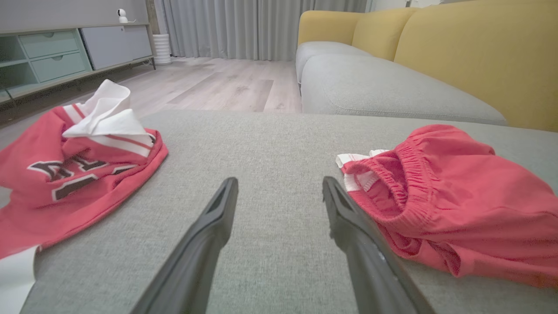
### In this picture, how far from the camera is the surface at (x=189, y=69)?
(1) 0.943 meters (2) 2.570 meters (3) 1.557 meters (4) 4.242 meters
(2) 2.570 meters

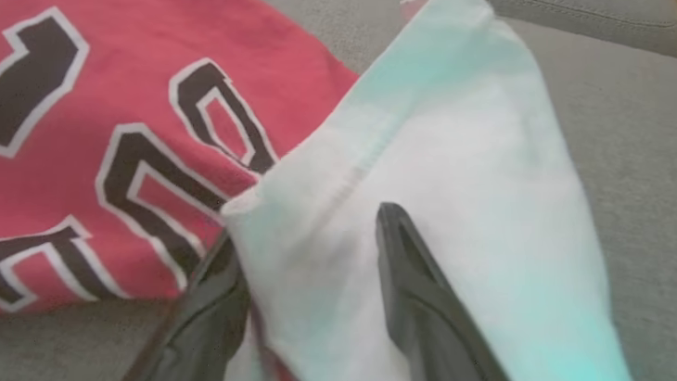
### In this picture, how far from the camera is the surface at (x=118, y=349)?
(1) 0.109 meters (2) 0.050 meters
(1) 0.109 meters

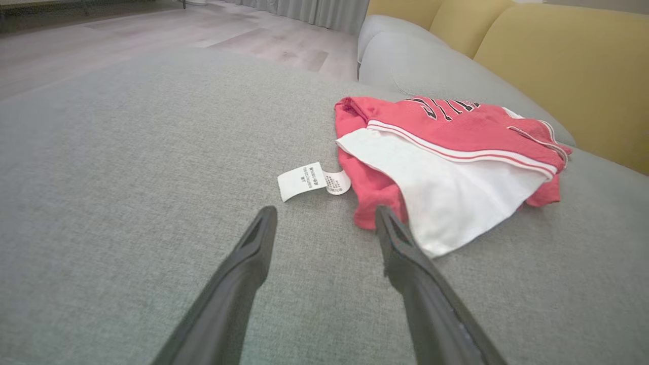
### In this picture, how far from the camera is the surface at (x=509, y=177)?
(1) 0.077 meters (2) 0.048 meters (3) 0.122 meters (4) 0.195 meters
(4) 0.195 meters

